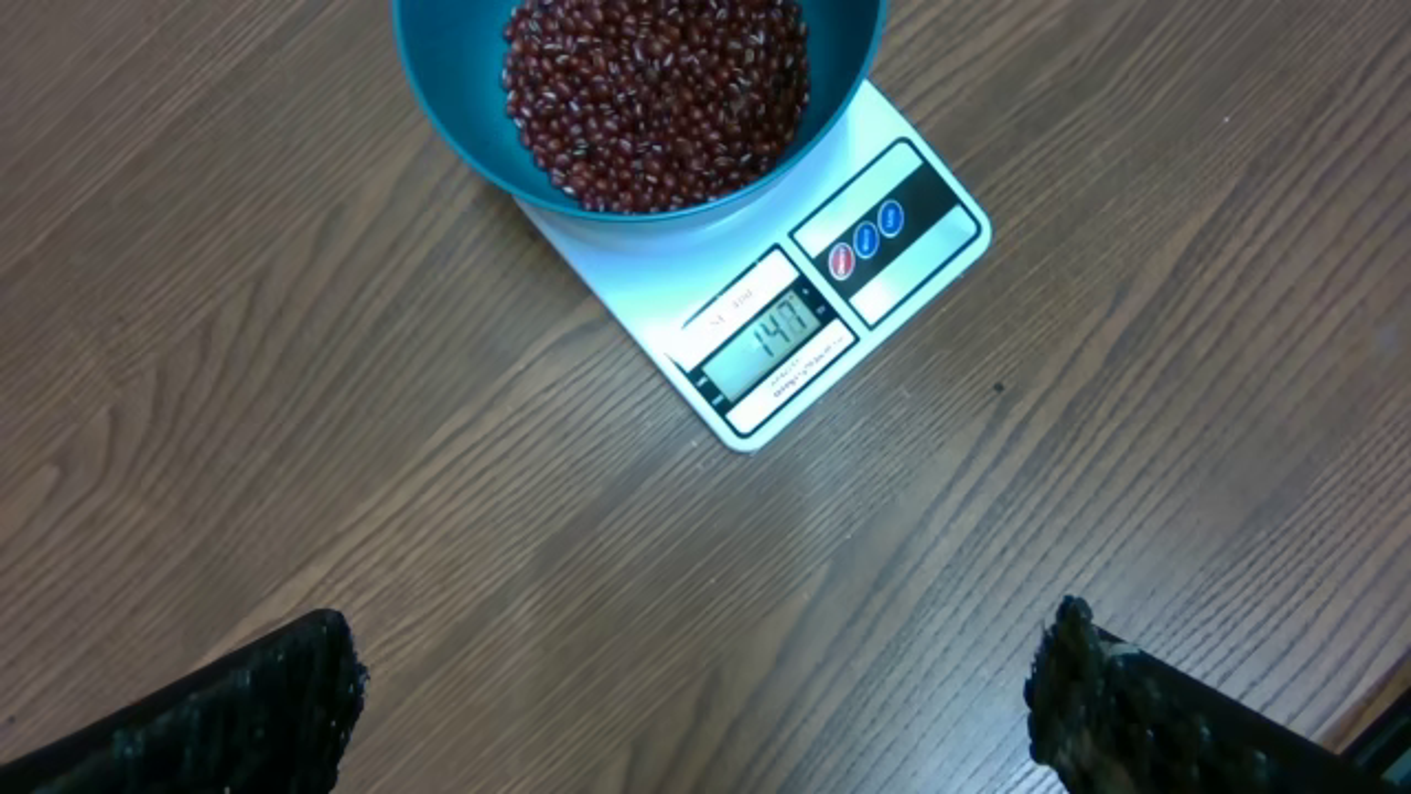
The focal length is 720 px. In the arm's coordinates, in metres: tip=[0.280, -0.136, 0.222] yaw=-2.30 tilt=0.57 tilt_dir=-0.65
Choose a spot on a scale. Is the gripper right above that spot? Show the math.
Scale: pixel (757, 290)
Going straight down, the gripper lands at: (732, 529)
Gap right in the picture ≈ 0.011 m
Gap up in the picture ≈ 0.104 m
Picture right, in the arm's axes = (cos(yaw), sin(yaw)) = (cos(-2.30), sin(-2.30)) = (-0.666, -0.746)
Picture up, in the arm's axes = (-sin(yaw), cos(yaw)) = (0.746, -0.666)
Move = gap right * picture right + gap up * picture up = 0.011 * (-0.666, -0.746) + 0.104 * (0.746, -0.666) = (0.070, -0.077) m
Goal = tip + move = (0.280, -0.136) + (0.070, -0.077) = (0.350, -0.213) m
Distance to move = sqrt(0.070^2 + (-0.077)^2) = 0.104 m
Lined up (within 0.02 m)? 0.104 >= 0.02, so no
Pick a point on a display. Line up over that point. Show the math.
Display: pixel (781, 329)
Going straight down, the gripper lands at: (732, 529)
Gap right in the picture ≈ 0.021 m
Gap up in the picture ≈ 0.087 m
Picture right, in the arm's axes = (cos(yaw), sin(yaw)) = (cos(-2.30), sin(-2.30)) = (-0.666, -0.746)
Picture up, in the arm's axes = (-sin(yaw), cos(yaw)) = (0.746, -0.666)
Move = gap right * picture right + gap up * picture up = 0.021 * (-0.666, -0.746) + 0.087 * (0.746, -0.666) = (0.051, -0.074) m
Goal = tip + move = (0.280, -0.136) + (0.051, -0.074) = (0.331, -0.210) m
Distance to move = sqrt(0.051^2 + (-0.074)^2) = 0.090 m
Lined up already (within 0.02 m)? 0.090 >= 0.02, so no
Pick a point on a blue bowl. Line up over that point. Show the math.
Blue bowl: pixel (453, 45)
Going straight down, the gripper lands at: (732, 529)
Gap right in the picture ≈ -0.104 m
Gap up in the picture ≈ 0.184 m
Picture right, in the arm's axes = (cos(yaw), sin(yaw)) = (cos(-2.30), sin(-2.30)) = (-0.666, -0.746)
Picture up, in the arm's axes = (-sin(yaw), cos(yaw)) = (0.746, -0.666)
Move = gap right * picture right + gap up * picture up = -0.104 * (-0.666, -0.746) + 0.184 * (0.746, -0.666) = (0.207, -0.045) m
Goal = tip + move = (0.280, -0.136) + (0.207, -0.045) = (0.487, -0.181) m
Distance to move = sqrt(0.207^2 + (-0.045)^2) = 0.212 m
Lined up already (within 0.02 m)? 0.212 >= 0.02, so no
